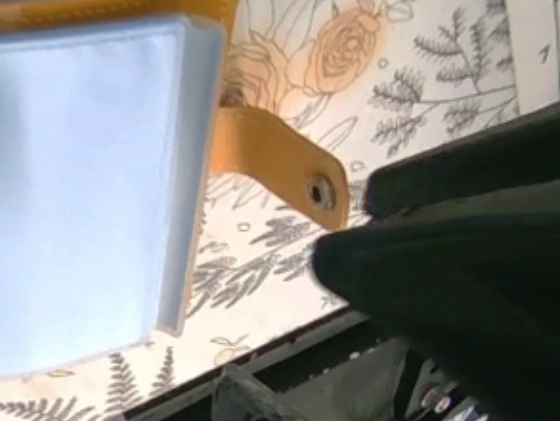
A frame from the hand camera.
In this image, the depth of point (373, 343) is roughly 374mm.
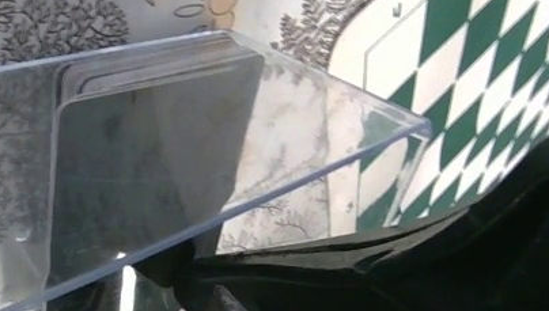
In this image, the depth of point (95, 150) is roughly 134mm.
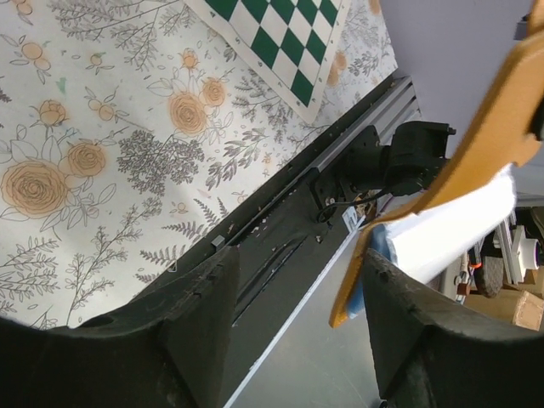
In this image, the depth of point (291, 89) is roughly 474mm.
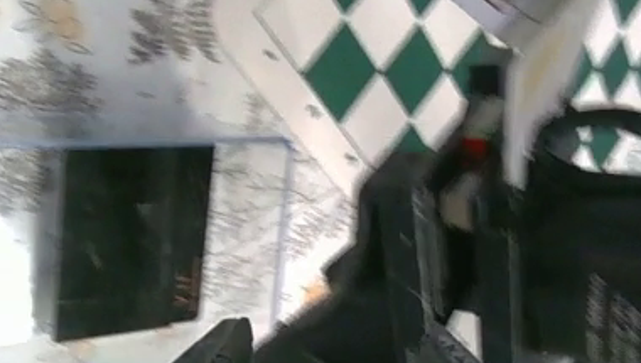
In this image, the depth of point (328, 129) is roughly 370mm.
